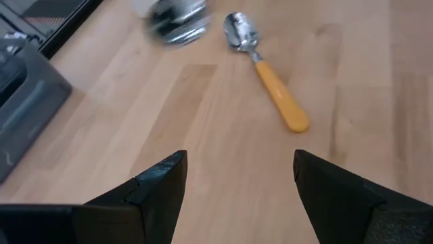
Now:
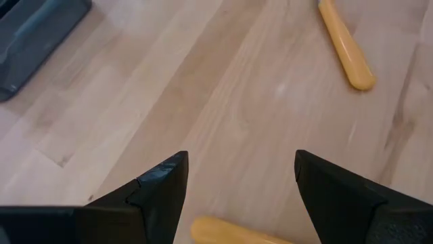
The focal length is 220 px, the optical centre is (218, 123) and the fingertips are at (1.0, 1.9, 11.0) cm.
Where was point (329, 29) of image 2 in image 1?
[266, 84]
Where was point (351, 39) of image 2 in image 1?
[285, 89]
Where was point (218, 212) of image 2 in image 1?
out of view
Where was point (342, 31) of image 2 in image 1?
[277, 83]
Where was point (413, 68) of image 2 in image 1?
[338, 107]
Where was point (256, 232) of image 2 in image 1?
out of view
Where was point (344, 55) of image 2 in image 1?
[281, 104]
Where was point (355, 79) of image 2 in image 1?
[293, 123]
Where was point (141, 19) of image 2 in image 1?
[116, 93]
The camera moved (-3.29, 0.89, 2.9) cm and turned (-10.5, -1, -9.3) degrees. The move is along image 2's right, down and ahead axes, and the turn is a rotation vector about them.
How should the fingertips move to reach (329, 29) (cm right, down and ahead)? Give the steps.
In image 1: (266, 84)
Lens distortion: small
Corrected for the turn = (266, 84) rotated by (10.5, 1, 9.3) degrees = (282, 50)
Disparity in x = 282 - 329 = -47 px
Pixels from centre = 282 - 218 = 64 px
Depth = (focal length × move right - pixels from centre × move ahead) / disparity = (220 × (-3.29) - 64 × 2.9) / (-47) = (-723.8 - 185.6) / (-47) = -909.4 / (-47) = 19.3 cm
Right of the camera ≈ 9.8 cm
Down from the camera ≈ -8.4 cm
From the fingertips = (right, down, depth) - fingertips = (9.8, -8.4, 19.3) - (1.0, 1.9, 11.0) = (8.8, -10.3, 8.3) cm
Between the fingers? no
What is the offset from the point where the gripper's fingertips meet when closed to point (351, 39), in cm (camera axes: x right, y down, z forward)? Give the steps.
In image 1: (285, 89)
Lens distortion: small
Corrected for the turn = (285, 89) rotated by (10.5, 1, 9.3) degrees = (300, 58)
Disparity in x = 300 - 351 = -51 px
Pixels from centre = 300 - 218 = 82 px
Depth = (focal length × move right - pixels from centre × move ahead) / disparity = (220 × (-3.29) - 82 × 2.9) / (-51) = (-723.8 - 237.8) / (-51) = -961.6 / (-51) = 18.9 cm
Right of the camera ≈ 11.6 cm
Down from the camera ≈ -7.3 cm
From the fingertips = (right, down, depth) - fingertips = (11.6, -7.3, 18.9) - (1.0, 1.9, 11.0) = (10.6, -9.2, 7.9) cm
Between the fingers? no
